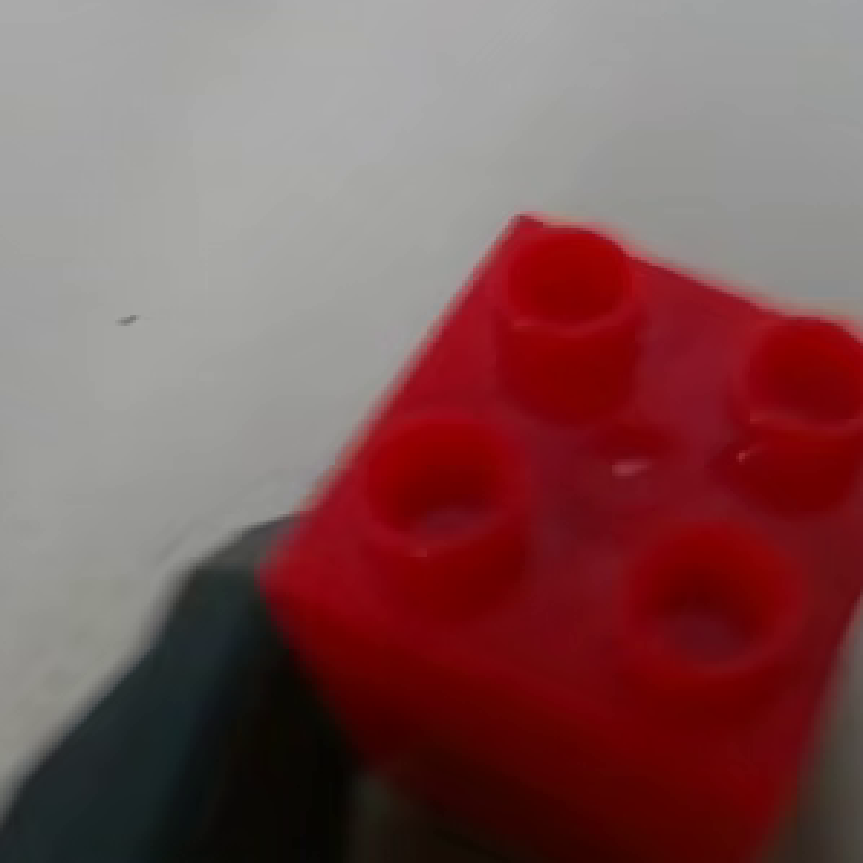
Edge to edge, the red cube spans 32 mm.
The red cube is at a depth of 69 mm.
